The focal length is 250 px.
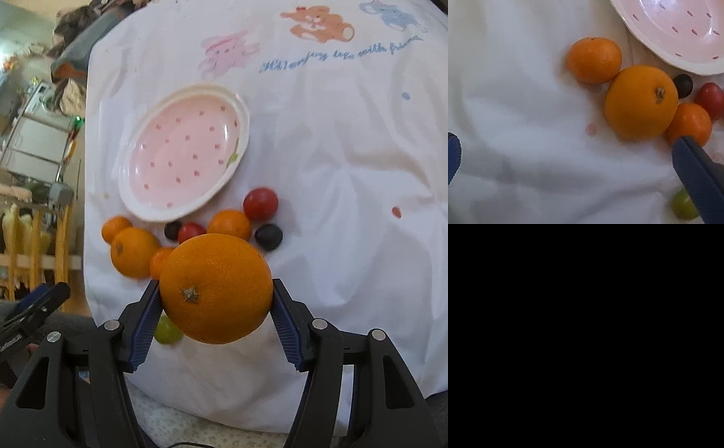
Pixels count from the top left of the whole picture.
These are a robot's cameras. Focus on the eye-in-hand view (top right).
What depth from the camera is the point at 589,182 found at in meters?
0.193

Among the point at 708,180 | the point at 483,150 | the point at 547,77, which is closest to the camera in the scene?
the point at 708,180

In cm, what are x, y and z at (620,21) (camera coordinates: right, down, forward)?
(3.4, -8.7, 23.3)

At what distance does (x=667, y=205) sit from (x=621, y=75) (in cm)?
12.0

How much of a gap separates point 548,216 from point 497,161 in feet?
0.194

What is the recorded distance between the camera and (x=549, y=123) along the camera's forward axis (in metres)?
0.202

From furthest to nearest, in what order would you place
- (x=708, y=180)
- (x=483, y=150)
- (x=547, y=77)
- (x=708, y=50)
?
(x=708, y=50)
(x=547, y=77)
(x=483, y=150)
(x=708, y=180)

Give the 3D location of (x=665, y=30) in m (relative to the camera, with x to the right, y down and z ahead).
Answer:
(0.087, -0.084, 0.251)

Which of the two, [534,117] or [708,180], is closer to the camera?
[708,180]

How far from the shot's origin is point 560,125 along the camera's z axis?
0.204 m

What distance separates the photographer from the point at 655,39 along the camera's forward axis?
239 mm

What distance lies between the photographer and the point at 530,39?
0.204m

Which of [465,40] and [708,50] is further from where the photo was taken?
[708,50]

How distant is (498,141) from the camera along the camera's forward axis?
186mm

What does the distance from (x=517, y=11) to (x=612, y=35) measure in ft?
0.298

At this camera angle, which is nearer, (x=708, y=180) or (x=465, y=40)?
(x=708, y=180)

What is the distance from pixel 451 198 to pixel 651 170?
0.169m

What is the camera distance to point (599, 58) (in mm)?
193

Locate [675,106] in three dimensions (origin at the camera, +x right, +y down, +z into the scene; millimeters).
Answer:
(72, -3, 196)

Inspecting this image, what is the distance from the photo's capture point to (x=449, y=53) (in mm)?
206

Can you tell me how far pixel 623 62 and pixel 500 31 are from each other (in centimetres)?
11.4

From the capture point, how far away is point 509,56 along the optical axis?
197 millimetres

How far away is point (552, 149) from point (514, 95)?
5.3 centimetres
